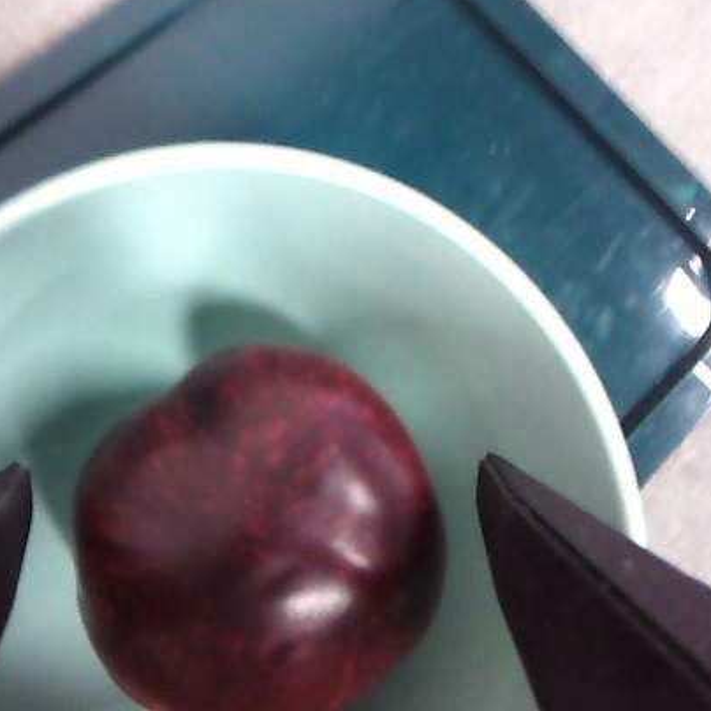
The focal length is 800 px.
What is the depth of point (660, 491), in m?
0.187
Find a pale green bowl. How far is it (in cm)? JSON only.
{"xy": [507, 344], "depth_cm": 13.1}
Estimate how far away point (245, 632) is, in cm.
10.8
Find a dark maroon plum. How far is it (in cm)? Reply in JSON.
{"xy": [259, 528], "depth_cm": 11.2}
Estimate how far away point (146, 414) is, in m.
0.131
